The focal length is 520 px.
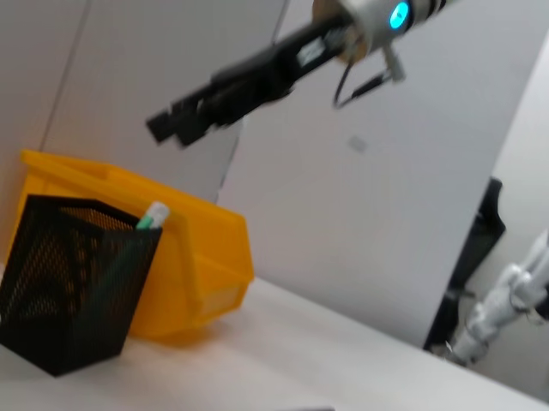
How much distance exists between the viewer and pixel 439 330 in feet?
7.89

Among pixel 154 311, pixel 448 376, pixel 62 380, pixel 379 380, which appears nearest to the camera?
pixel 62 380

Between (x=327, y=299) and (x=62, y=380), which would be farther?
(x=327, y=299)

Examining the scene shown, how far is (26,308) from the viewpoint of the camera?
14.47 inches

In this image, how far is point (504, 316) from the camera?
1875mm

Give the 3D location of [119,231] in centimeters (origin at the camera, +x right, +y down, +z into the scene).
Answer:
(-10.2, 1.6, 35.9)

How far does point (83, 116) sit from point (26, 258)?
238 millimetres

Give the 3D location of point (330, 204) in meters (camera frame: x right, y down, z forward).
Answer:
(0.103, -0.006, 0.863)

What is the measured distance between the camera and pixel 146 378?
40.1cm

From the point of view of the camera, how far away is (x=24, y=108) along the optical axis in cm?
49.2

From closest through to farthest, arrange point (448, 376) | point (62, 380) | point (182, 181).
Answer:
point (62, 380) → point (448, 376) → point (182, 181)

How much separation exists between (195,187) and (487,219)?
199.0 cm

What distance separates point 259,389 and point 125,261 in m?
0.17

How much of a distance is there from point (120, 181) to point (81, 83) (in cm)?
12.2

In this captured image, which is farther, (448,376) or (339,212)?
(339,212)

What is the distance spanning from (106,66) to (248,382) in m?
0.36

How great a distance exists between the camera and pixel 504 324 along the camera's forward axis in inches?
74.39

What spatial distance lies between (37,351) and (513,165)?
97.86 inches

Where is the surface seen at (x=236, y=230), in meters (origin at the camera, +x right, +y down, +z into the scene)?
(-0.035, 0.025, 0.567)

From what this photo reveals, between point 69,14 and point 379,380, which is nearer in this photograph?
point 69,14

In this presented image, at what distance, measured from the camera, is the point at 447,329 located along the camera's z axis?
240.8cm

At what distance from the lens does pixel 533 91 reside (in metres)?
2.44

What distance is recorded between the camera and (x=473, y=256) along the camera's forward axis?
247.9cm
